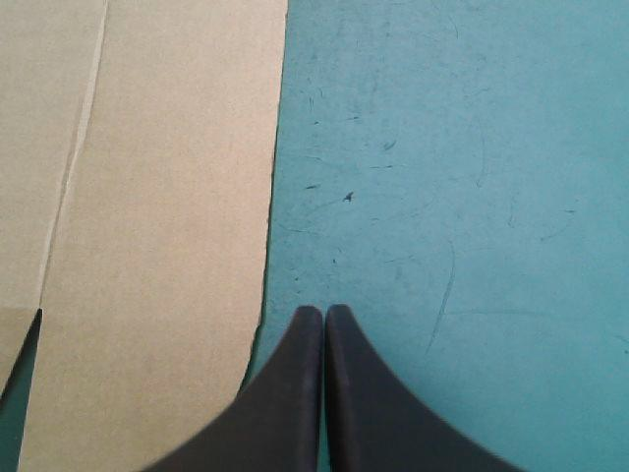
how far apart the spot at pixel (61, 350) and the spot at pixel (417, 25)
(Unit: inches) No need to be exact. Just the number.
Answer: 9
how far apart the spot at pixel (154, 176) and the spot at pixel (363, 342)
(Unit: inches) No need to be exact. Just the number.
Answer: 7
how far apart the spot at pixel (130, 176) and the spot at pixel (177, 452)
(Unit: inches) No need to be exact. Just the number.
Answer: 8
